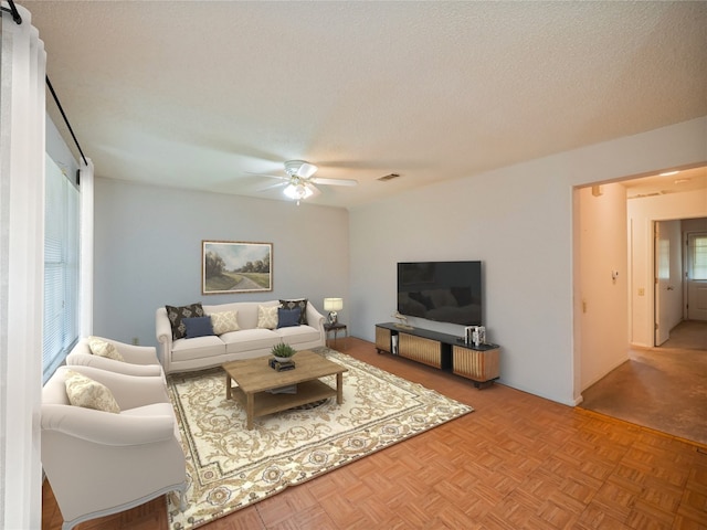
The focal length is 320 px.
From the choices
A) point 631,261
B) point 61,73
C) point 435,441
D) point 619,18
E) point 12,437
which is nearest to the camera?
point 12,437

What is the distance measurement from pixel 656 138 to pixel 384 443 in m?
3.48

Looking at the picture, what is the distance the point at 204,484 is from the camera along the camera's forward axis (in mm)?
2162

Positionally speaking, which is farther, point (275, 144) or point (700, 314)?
point (700, 314)

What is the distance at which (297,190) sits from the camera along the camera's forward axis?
365cm

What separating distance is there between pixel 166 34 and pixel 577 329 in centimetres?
418

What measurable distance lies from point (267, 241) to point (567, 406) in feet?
15.8

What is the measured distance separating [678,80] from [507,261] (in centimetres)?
218

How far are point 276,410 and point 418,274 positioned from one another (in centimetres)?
288

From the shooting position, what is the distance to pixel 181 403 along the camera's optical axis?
3.41 m

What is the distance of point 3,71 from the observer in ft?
4.39

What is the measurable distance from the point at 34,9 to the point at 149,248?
12.3 ft

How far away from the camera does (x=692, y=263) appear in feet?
24.5

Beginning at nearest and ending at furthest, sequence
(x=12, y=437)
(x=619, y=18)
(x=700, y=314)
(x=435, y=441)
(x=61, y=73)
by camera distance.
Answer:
(x=12, y=437) → (x=619, y=18) → (x=61, y=73) → (x=435, y=441) → (x=700, y=314)

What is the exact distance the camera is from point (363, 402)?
3406 mm

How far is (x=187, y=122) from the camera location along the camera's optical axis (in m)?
2.66

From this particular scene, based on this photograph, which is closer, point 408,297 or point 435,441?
point 435,441

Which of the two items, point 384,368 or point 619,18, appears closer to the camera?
point 619,18

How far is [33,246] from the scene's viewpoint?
1464mm

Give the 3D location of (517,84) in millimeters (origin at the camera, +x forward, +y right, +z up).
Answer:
(2092, 1063, 1171)

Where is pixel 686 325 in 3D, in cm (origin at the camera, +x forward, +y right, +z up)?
(716, 739, -134)

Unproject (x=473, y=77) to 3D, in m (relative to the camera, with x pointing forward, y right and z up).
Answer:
(2.01, 0.75, 1.17)

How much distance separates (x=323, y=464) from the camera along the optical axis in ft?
7.76
